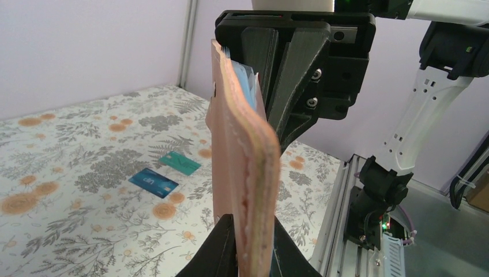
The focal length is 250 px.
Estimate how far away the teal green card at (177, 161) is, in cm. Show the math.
Actual size ≈ 8.3 cm
Opposite edges: (164, 155), (195, 170)
Size in the image = √((195 − 164)² + (170 − 155)²) = 34 px
Depth = focal length × actual size ÷ size in the image = 250 × 8.3 ÷ 34 = 61.0 cm
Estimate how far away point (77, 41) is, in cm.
61.8
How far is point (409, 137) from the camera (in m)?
0.438
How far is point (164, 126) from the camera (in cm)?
70.3
